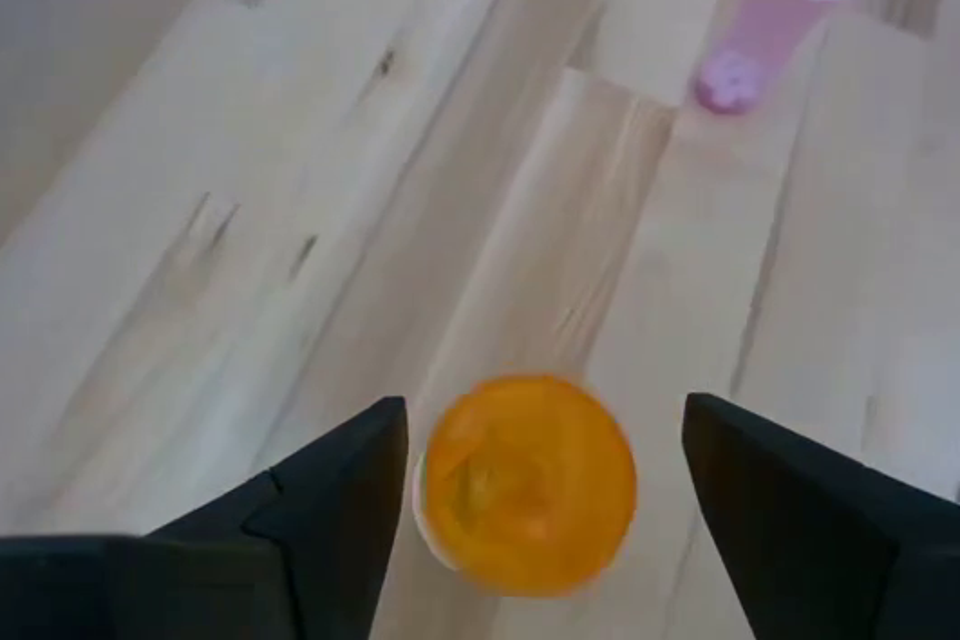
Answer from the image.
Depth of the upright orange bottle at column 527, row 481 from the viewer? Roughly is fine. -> 4 in.
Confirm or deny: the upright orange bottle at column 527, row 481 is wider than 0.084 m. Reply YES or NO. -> NO
